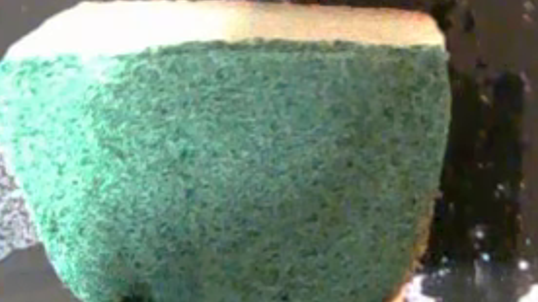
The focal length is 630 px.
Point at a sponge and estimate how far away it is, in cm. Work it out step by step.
Pixel: (217, 201)
Edge pixels: (34, 226), (429, 226)
Size in the image = 429 - 34 = 395 px
Real size ≈ 5.3 cm
Distance from the camera = focal length * real size / size in the image = 630 * 5.3 / 395 = 8.5 cm
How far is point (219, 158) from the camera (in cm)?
7.9
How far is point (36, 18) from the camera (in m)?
0.107
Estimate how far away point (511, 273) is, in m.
0.106
